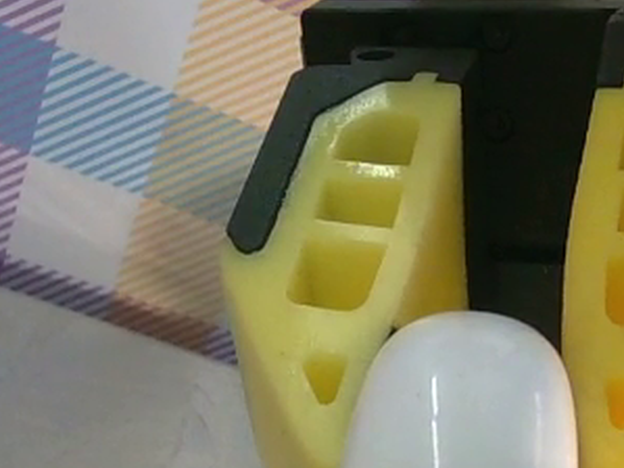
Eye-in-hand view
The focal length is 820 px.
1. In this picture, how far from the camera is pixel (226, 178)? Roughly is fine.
681 mm
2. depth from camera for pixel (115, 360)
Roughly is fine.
603 mm
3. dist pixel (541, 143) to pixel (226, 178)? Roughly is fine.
555 mm
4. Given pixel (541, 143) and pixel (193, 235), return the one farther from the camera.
pixel (193, 235)
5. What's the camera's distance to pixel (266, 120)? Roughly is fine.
663 mm
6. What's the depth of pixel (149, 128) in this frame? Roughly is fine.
672 mm
